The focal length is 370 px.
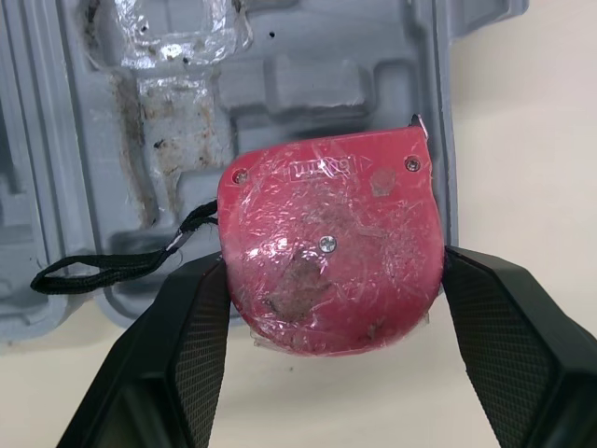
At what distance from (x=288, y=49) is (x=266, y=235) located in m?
0.068

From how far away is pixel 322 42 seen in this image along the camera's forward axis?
12.3 cm

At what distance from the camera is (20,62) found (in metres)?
0.120

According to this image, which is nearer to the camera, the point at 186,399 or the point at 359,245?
the point at 186,399

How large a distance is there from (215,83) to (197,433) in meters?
0.106

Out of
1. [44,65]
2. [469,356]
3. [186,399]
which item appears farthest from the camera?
[44,65]

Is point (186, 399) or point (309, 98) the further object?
point (309, 98)

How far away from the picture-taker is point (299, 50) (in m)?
0.124

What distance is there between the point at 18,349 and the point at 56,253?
5.1cm

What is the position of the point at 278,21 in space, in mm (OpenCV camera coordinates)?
(-8, -67, 124)

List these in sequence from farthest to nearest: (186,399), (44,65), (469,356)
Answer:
(44,65) → (469,356) → (186,399)

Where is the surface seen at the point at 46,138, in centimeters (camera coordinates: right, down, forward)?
(-8.5, -2.8, 12.3)

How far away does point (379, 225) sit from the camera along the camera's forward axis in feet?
0.307

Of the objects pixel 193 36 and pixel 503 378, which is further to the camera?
pixel 193 36

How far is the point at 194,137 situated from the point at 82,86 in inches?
1.51

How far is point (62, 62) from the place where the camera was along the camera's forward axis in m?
0.119

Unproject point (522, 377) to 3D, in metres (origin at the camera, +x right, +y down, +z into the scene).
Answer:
(0.040, 0.028, 0.065)

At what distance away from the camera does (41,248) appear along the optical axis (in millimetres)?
123

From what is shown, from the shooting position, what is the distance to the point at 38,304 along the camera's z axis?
0.125 m

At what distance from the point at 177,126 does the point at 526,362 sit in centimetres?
12.0

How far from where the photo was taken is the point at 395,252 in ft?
0.304

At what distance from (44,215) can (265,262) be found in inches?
3.36

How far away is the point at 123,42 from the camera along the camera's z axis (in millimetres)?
126
